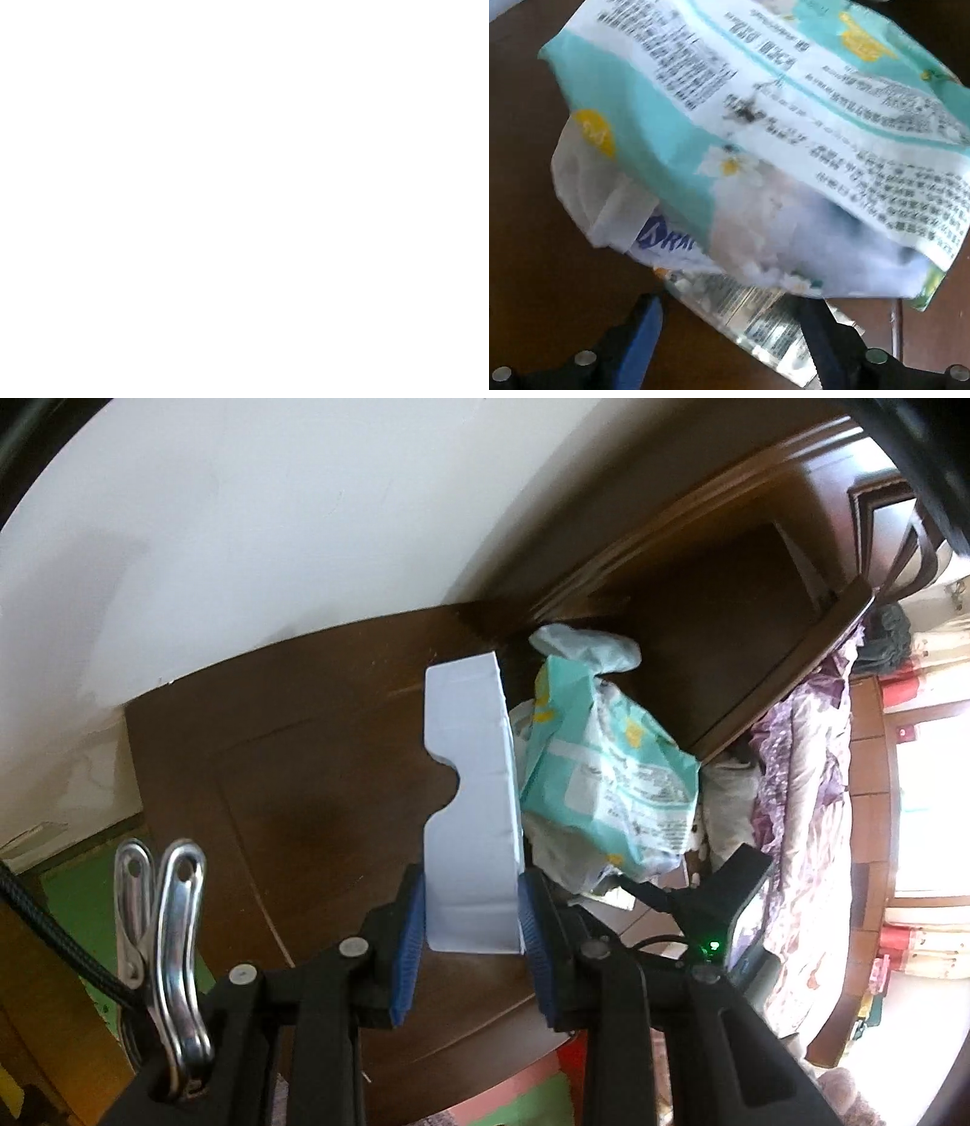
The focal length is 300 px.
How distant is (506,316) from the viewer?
0.120 m

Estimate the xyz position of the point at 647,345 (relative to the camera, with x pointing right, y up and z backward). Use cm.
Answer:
(-2.9, -5.2, -9.3)

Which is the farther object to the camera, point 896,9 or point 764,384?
point 896,9

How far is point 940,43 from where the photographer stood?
150 millimetres

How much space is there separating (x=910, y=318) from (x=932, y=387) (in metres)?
0.085

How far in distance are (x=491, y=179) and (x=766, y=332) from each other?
16.3 cm

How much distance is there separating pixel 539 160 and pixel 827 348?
14.7cm

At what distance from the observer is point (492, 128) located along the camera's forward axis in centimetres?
12.8

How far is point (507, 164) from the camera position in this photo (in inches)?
5.00

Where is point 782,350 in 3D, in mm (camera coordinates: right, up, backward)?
(25, -72, -124)

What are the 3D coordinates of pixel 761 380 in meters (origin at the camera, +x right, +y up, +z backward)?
(0.015, -0.087, -0.123)

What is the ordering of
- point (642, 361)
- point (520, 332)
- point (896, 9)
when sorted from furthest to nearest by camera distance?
point (896, 9), point (520, 332), point (642, 361)

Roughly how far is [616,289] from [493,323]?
88 millimetres

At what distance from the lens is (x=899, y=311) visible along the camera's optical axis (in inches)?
5.13

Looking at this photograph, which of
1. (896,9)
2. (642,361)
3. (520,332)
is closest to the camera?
(642,361)

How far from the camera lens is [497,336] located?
0.390 feet

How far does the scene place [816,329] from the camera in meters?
0.092

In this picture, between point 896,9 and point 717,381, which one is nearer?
point 717,381

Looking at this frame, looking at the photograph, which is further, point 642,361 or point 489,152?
point 489,152

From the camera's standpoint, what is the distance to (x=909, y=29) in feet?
0.530

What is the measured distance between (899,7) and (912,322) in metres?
0.210

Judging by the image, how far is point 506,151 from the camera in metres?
0.127

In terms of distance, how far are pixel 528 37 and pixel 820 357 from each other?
217 millimetres
